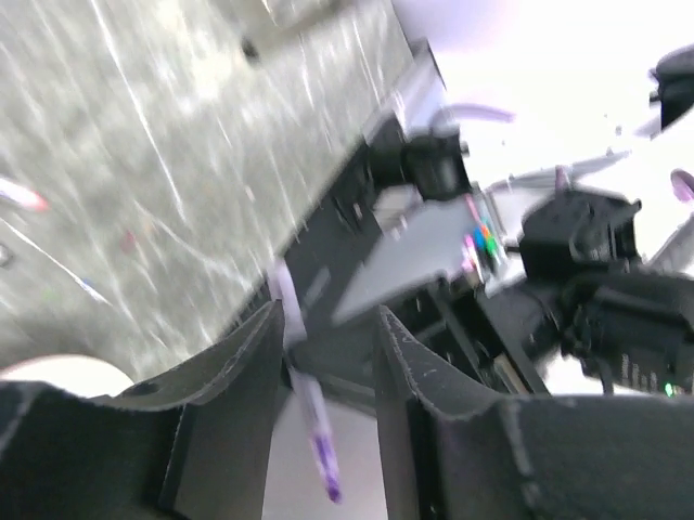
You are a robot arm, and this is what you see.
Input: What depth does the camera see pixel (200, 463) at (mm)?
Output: 67 millimetres.
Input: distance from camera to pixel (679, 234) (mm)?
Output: 606 millimetres.
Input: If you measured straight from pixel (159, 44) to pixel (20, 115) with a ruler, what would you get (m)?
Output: 0.134 metres.
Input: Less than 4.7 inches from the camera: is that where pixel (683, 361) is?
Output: Nope.
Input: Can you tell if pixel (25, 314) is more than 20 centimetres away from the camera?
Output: Yep.
